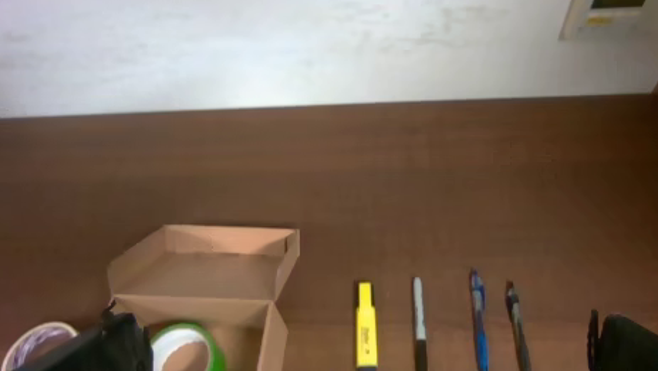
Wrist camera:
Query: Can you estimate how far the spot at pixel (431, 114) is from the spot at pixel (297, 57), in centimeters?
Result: 25.6 cm
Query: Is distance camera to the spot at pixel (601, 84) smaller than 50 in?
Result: Yes
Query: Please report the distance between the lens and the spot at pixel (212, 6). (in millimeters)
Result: 698 mm
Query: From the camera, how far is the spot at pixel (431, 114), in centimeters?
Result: 81.9 cm
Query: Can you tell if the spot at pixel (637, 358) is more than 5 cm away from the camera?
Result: Yes
